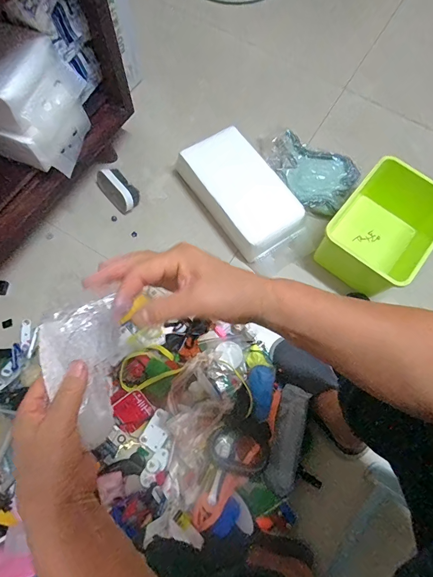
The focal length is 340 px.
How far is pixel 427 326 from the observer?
0.275 meters

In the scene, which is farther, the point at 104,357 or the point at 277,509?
the point at 277,509

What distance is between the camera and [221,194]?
2.600 ft

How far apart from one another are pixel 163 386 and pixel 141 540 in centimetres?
26.3

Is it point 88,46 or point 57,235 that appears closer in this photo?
point 88,46

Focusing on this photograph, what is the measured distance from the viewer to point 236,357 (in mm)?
718

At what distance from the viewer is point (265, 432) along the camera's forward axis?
0.676m

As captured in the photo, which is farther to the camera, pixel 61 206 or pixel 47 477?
pixel 61 206

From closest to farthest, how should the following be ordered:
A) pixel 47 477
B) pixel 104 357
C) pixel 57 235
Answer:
pixel 47 477, pixel 104 357, pixel 57 235

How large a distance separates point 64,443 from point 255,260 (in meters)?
0.604

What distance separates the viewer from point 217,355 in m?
0.684

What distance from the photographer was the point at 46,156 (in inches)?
27.21

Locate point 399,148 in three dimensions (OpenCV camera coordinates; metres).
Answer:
(0.566, -0.434, 1.054)

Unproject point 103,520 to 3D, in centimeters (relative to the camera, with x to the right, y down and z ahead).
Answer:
(-8.9, 18.1, 26.6)

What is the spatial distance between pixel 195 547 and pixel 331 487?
275mm

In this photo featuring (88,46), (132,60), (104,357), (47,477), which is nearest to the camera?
(47,477)

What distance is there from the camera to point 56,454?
0.263 m

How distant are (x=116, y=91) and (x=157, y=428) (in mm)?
753

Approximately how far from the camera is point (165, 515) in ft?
1.992

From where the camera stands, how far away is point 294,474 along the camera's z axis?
662 mm

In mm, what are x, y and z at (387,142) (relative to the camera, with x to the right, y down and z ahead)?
(530, -454, 1054)

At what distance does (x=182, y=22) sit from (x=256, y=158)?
0.735 m

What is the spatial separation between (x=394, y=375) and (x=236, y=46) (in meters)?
1.241
